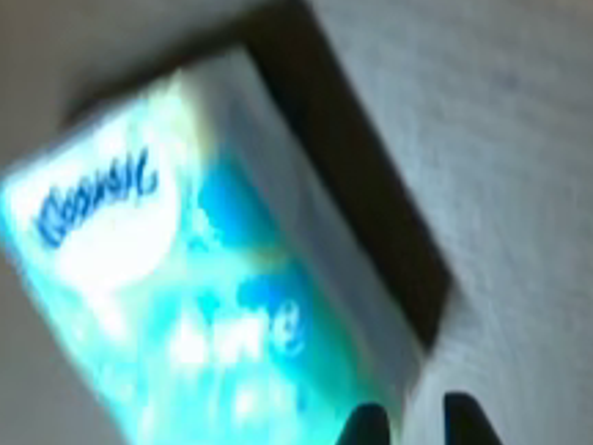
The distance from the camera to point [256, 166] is 5.9 in.
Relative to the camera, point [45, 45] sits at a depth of 7.1 in.
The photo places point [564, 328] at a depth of 6.5 in.
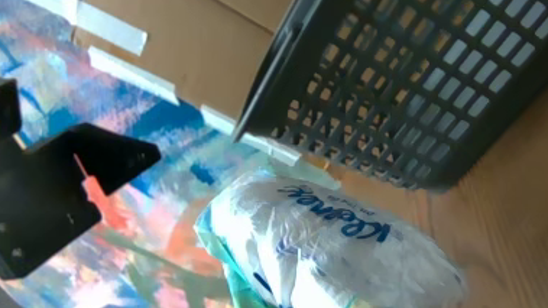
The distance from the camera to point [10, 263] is 13.5 in.
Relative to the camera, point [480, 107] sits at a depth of 20.5 in.
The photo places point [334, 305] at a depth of 2.9 in.
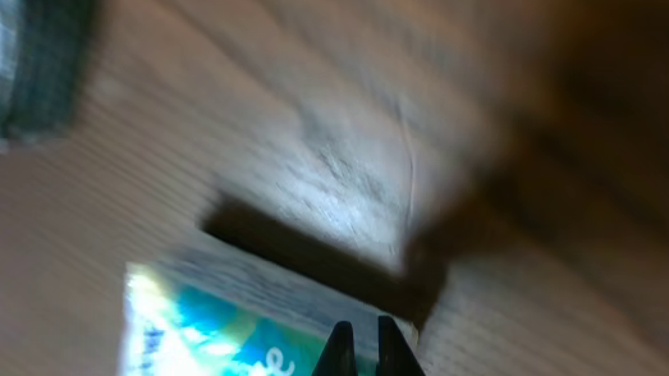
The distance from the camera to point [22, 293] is 6.8 in.
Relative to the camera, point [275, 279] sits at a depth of 4.6 in.
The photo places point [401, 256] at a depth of 4.3 in.
